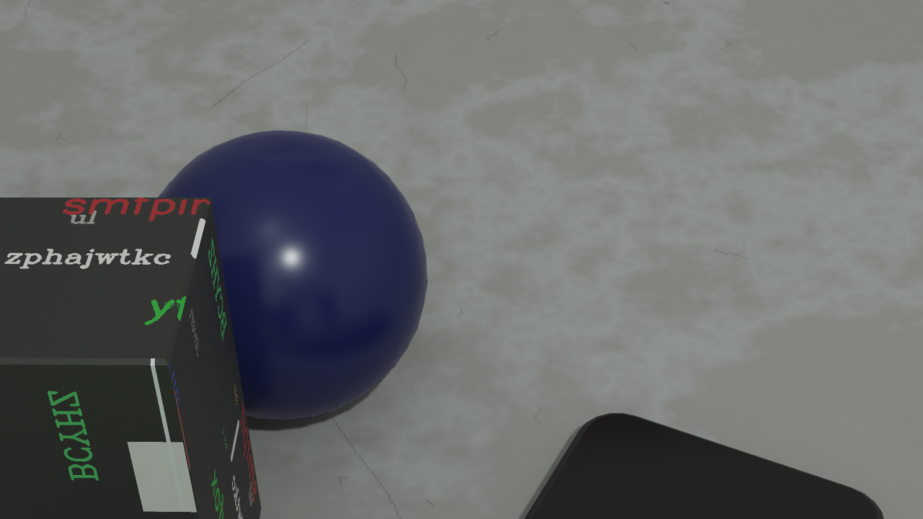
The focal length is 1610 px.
1. how far apart the surface at (226, 312) and the ball @ (310, 267)
Measure in millimetres.
~27mm
2. What is the direct line distance between the surface at (551, 497) and the surface at (143, 325)? Measure in millimetres.
~113mm
3. The surface at (522, 339) or the ball @ (310, 267): which one is nearer the camera?
the ball @ (310, 267)
4. Please report the distance between the lens and the surface at (368, 353). Measure in millimetres.
~353mm
5. Give me the range from the camera to the surface at (551, 497). Measure in millimetres.
~351mm
